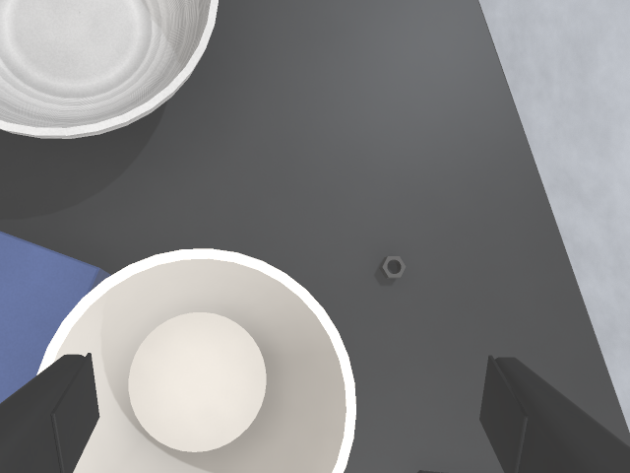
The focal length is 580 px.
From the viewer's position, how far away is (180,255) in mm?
165

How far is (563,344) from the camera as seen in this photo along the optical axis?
27.9 cm

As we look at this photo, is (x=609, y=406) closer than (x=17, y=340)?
No

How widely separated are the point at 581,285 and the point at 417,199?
610 mm

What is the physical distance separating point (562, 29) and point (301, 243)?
1.929 ft

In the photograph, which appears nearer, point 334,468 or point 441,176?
point 334,468

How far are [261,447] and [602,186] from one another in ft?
2.061

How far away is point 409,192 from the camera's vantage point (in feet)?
0.902

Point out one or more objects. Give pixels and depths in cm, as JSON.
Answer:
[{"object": "cup", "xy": [211, 370], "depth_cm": 24.0}, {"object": "nut", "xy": [399, 265], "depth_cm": 26.5}, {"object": "bowl", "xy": [50, 58], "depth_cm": 24.6}]

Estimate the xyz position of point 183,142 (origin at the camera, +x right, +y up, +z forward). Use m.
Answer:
(-0.059, 0.042, 0.257)

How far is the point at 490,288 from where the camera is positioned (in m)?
0.276

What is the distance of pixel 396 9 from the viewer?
0.946 feet

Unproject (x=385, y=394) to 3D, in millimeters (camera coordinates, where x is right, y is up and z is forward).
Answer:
(31, -70, 258)

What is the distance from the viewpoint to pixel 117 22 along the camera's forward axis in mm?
255

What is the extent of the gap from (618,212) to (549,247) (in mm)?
478

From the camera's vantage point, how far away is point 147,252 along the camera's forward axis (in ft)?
0.808

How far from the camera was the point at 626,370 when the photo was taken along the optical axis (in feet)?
2.479
